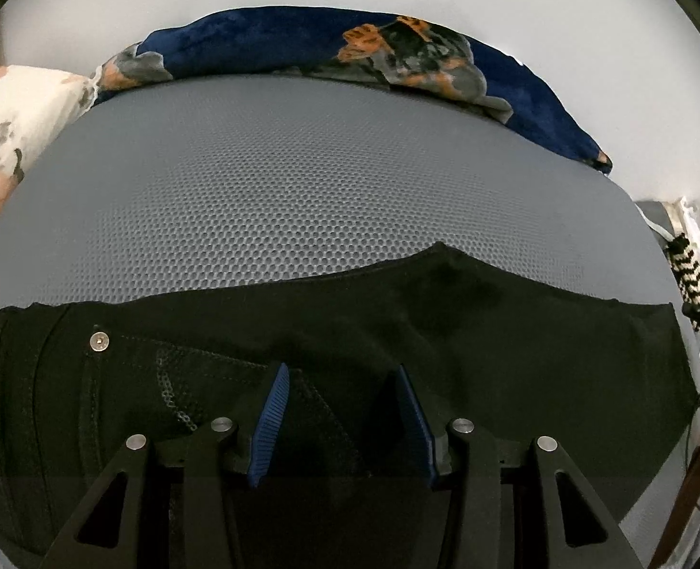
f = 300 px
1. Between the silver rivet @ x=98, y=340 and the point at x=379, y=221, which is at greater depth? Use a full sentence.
Of the two, the silver rivet @ x=98, y=340 and the point at x=379, y=221, the farther is the point at x=379, y=221.
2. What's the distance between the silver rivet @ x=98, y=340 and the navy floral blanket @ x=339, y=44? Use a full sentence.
Going straight from the silver rivet @ x=98, y=340 to the navy floral blanket @ x=339, y=44 covers 16.5 in.
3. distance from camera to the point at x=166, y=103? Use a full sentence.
The point at x=166, y=103 has a depth from the camera of 10.7 in.
